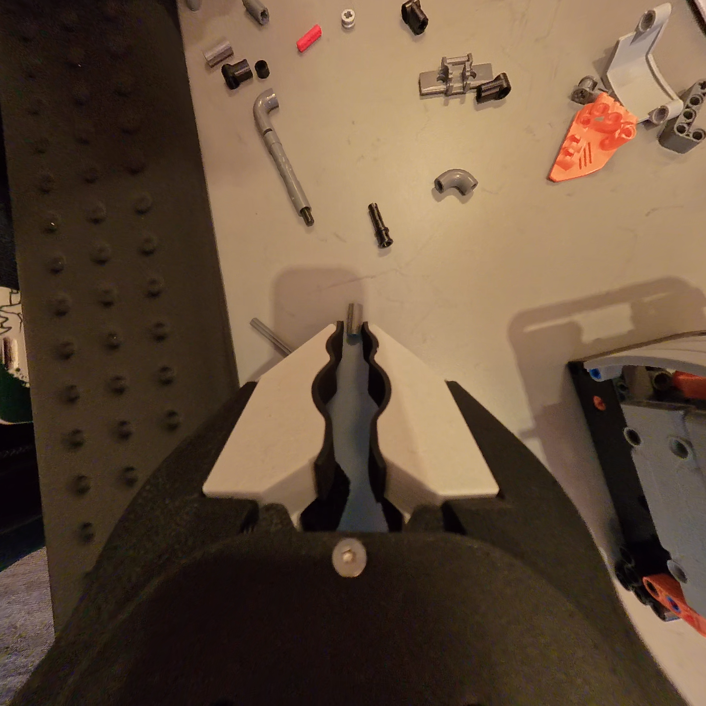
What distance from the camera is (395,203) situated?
0.526 feet

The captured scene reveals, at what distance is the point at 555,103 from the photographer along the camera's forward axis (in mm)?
158

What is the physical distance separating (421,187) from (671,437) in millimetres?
148

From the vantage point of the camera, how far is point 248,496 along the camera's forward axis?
63mm

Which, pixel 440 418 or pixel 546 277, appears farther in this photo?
pixel 546 277

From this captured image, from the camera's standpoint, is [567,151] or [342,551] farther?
[567,151]

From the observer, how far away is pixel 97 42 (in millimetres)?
156

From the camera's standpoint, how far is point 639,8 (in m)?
0.16

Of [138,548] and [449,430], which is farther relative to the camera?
[449,430]

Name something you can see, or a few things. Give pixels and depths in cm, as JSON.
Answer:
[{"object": "small grey sleeve", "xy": [353, 320], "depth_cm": 15.4}, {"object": "black pin", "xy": [379, 225], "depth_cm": 15.4}, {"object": "grey elbow", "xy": [456, 183], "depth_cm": 15.5}, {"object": "grey L-shaped rod", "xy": [281, 156], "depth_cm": 16.1}, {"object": "black studded board", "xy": [95, 267], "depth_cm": 14.7}, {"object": "part-built model", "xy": [649, 458], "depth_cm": 10.4}]

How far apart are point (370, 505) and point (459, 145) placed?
0.20 metres

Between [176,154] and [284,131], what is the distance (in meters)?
0.06

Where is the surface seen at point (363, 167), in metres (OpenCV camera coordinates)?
(0.006, -0.102, 0.163)

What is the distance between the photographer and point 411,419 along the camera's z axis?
81mm

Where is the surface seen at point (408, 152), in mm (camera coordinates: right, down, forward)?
(30, -110, 162)

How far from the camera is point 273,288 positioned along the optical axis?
0.530 feet

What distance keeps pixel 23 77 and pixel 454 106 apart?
22.9 centimetres

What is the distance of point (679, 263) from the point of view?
14.7cm
